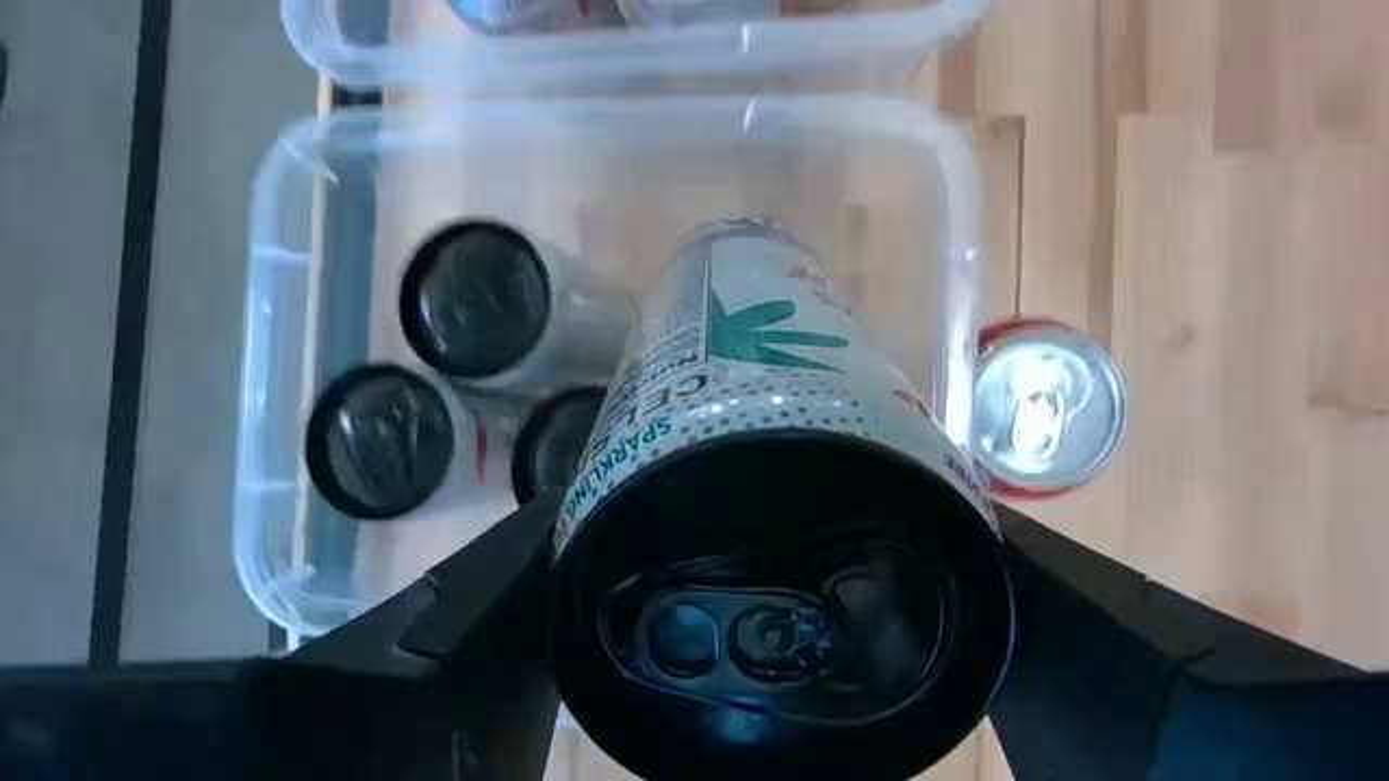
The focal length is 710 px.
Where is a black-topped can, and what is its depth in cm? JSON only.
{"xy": [784, 615], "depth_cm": 7.8}
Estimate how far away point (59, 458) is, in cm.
142.3
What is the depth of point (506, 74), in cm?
23.9
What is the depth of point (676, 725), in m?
0.081
